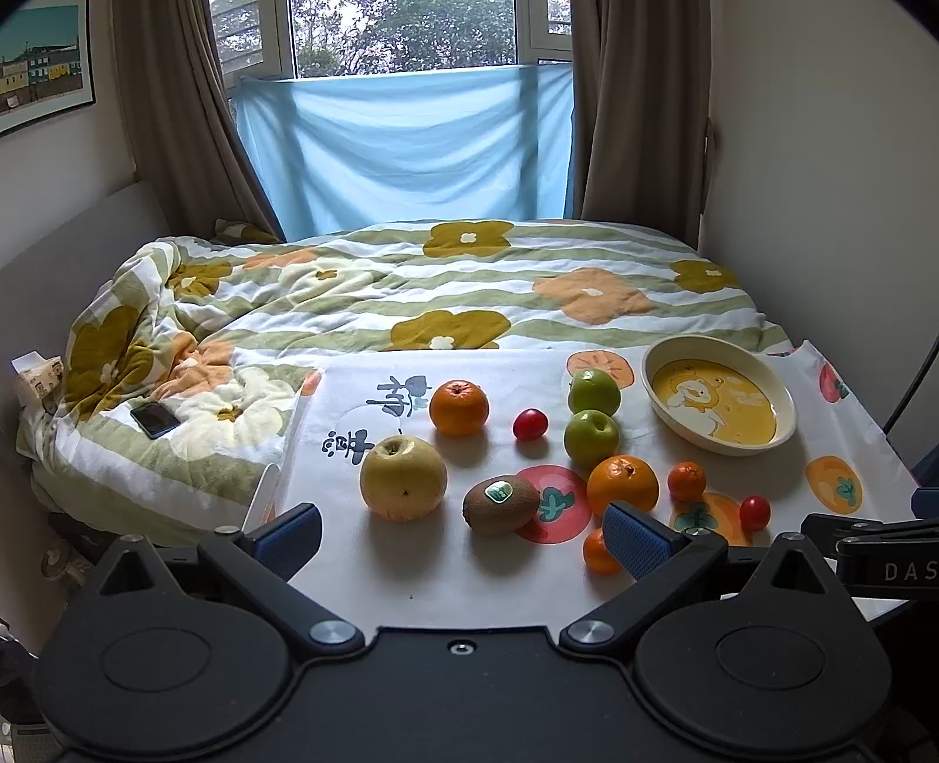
Prompt: Someone facing the camera is told to glance toward the phone. With 12 o'clock straight ahead, should they glance nearer 3 o'clock or 9 o'clock?
Response: 3 o'clock

Prompt: Say the phone is blown rightward. Does it drift toward the middle or the edge of the image?
Response: the middle

Prompt: If the kiwi were perfectly sharp in this shot, would any blur on the phone come from it being in front of the focus or behind the focus?
Response: behind the focus

